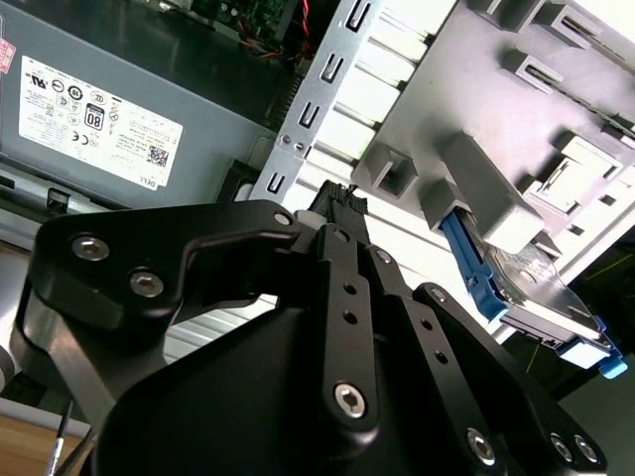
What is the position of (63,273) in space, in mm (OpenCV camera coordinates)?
(-43, 6, 66)

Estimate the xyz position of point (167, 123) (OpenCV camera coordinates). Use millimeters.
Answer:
(-74, -56, 194)

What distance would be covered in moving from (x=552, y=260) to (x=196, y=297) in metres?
0.368

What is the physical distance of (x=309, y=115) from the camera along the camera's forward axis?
17.4cm

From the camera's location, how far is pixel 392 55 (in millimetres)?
316

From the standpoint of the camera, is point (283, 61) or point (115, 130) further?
point (283, 61)

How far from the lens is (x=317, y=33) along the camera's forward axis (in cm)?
16.6

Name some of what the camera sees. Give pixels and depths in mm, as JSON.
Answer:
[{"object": "grey fixture", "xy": [516, 109], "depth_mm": 329}, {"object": "disk", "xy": [541, 297], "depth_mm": 270}]

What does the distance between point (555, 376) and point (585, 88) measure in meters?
1.792

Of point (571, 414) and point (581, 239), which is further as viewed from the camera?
point (571, 414)

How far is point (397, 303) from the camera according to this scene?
3.98 inches

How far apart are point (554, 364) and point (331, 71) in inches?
75.85

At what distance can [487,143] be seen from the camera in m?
0.346

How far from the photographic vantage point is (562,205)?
365mm

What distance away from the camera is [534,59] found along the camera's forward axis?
28.6cm

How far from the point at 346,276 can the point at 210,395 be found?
4.7 centimetres

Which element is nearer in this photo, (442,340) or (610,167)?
(442,340)

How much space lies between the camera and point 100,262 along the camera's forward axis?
0.071 m
